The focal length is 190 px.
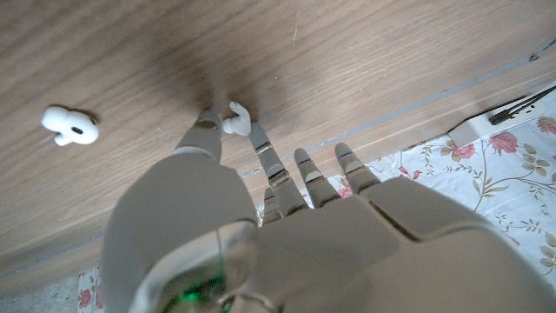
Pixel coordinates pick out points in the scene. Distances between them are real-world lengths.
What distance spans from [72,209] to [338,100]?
0.992ft

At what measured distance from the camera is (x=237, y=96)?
0.140 m

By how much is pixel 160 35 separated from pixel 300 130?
156 millimetres

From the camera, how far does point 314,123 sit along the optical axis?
0.214 metres

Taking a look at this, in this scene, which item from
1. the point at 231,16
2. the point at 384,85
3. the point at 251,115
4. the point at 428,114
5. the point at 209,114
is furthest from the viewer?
the point at 428,114

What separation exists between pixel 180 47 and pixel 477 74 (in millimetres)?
334

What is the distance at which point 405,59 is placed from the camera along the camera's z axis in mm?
165

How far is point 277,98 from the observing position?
0.156 meters

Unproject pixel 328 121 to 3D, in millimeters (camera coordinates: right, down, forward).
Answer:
(63, -42, 222)

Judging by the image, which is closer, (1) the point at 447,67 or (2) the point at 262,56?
(2) the point at 262,56

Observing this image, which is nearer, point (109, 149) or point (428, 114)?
point (109, 149)

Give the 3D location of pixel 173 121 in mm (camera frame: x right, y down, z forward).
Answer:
(-73, -27, 141)

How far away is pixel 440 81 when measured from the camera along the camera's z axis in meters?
0.224

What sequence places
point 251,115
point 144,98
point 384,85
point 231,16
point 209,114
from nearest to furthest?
point 231,16
point 144,98
point 209,114
point 251,115
point 384,85

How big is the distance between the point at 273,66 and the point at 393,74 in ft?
0.407

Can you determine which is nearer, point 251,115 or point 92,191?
point 251,115

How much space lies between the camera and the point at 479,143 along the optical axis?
46.5 cm

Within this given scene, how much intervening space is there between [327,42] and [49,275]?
768mm

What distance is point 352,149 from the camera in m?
0.349

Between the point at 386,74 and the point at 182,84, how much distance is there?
17.0 cm

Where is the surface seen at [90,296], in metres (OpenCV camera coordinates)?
(-0.592, 0.405, 0.627)

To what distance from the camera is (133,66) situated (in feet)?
0.321

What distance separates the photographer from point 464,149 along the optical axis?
470 millimetres
